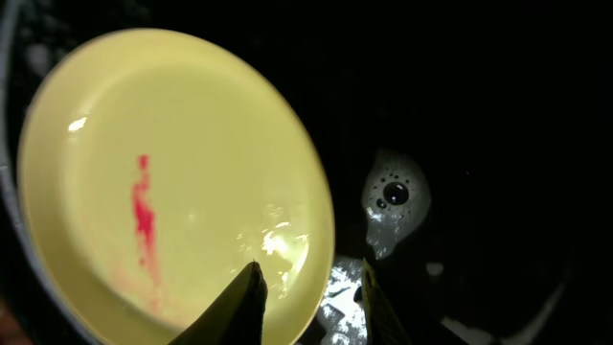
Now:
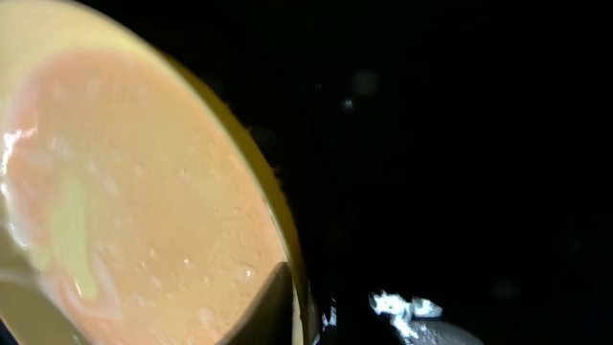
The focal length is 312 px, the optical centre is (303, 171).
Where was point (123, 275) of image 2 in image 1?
[124, 262]
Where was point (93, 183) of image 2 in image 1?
[99, 197]
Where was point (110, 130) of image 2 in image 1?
[112, 156]
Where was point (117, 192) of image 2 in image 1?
[118, 199]
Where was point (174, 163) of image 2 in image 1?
[158, 169]
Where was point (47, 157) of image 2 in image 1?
[61, 186]
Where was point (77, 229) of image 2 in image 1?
[85, 236]
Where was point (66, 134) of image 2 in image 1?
[77, 166]
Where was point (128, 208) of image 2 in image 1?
[127, 209]
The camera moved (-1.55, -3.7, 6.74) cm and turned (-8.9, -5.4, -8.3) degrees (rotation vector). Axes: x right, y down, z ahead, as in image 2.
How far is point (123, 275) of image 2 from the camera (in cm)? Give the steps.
Same point in image 1: (124, 262)
Lens distortion: small
Without the rotation = (124, 262) rotated by (8.9, 5.4, 8.3) degrees = (158, 186)
Shift in y = 186 - 275 = -89 px
Pixels from centre = 186 - 171 = 15 px
Depth = (focal length × move down - pixels from centre × move ahead) / shift = (312 × (-3.7) - 15 × 6.74) / (-89) = (-1154.4 - 101.1) / (-89) = -1255.5 / (-89) = 14.1 cm
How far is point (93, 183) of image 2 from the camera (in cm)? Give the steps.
Same point in image 1: (99, 197)
Lens distortion: small
Without the rotation = (99, 197) rotated by (8.9, 5.4, 8.3) degrees = (139, 122)
Shift in y = 122 - 183 = -61 px
Pixels from centre = 122 - 171 = -49 px
Depth = (focal length × move down - pixels from centre × move ahead) / shift = (312 × (-3.7) - (-49) × 6.74) / (-61) = (-1154.4 - (-330.26)) / (-61) = -824.14 / (-61) = 13.5 cm
